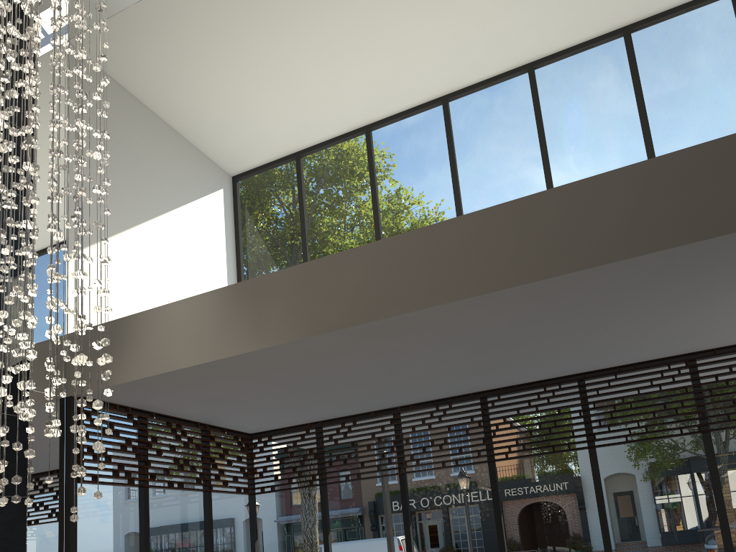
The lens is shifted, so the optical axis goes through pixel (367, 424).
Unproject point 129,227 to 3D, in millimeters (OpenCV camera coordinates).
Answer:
(-2158, -1788, 5612)

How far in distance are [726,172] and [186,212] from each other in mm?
5079

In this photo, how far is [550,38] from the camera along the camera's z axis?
18.8 feet

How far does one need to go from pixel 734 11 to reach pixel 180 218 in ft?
17.6

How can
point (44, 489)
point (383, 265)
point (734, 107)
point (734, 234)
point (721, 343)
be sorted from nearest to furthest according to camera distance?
1. point (734, 234)
2. point (383, 265)
3. point (44, 489)
4. point (721, 343)
5. point (734, 107)

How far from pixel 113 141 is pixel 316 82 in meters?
2.00

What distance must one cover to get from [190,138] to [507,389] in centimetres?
431

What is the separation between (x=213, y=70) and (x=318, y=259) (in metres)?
3.11

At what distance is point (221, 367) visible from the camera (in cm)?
430

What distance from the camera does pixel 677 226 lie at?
3.06 metres

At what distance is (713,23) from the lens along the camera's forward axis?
17.6ft

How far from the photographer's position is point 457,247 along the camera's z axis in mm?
3528

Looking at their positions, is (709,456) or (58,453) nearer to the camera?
(58,453)

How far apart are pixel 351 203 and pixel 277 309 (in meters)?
3.14

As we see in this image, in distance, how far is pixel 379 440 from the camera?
6.03 m

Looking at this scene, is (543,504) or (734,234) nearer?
(734,234)

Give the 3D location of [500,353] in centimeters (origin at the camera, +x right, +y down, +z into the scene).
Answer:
(98, -52, 457)

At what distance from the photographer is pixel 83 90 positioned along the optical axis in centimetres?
299

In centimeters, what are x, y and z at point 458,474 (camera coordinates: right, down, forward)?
(84, 46, 573)

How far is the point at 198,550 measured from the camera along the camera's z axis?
18.8 feet

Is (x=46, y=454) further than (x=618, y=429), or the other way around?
(x=618, y=429)

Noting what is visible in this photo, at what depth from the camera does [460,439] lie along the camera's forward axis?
227 inches

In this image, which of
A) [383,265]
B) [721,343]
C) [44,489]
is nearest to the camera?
[383,265]
